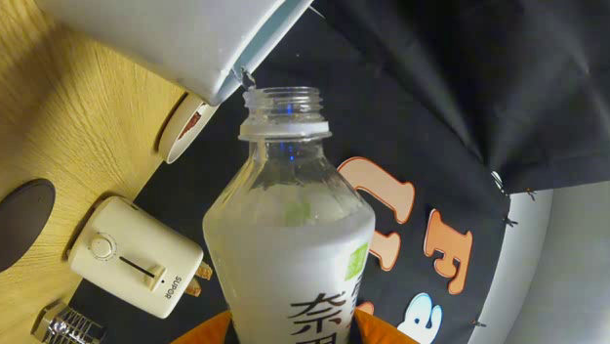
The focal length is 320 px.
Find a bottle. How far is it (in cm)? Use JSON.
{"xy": [290, 219], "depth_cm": 8.3}
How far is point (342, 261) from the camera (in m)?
0.09
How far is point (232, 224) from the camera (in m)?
0.09
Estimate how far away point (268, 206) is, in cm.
8.6
